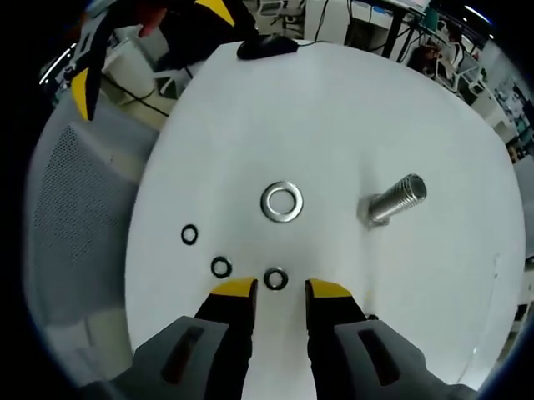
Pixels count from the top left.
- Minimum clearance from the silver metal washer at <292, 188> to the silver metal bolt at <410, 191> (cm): 5.2
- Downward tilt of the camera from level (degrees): 71
